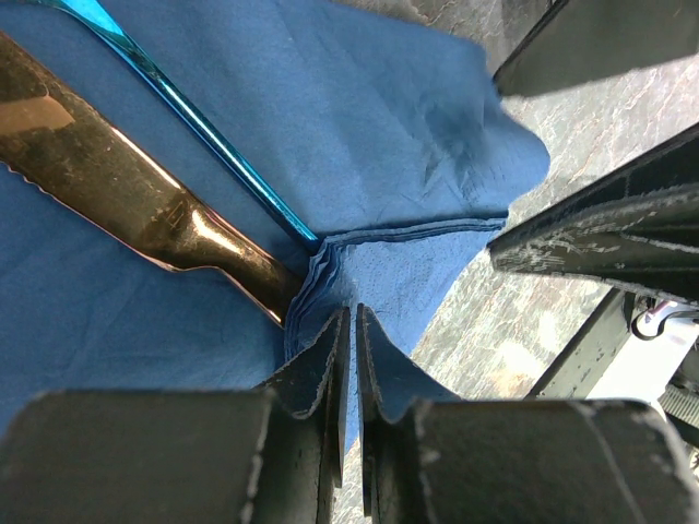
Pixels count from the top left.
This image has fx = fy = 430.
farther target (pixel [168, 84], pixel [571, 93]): Pixel [571, 93].
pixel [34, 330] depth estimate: 4 inches.
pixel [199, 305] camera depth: 5 inches.
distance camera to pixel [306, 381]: 3 inches.
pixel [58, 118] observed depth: 3 inches.
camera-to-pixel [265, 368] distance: 6 inches.
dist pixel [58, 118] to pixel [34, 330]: 2 inches.
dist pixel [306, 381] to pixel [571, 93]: 8 inches.
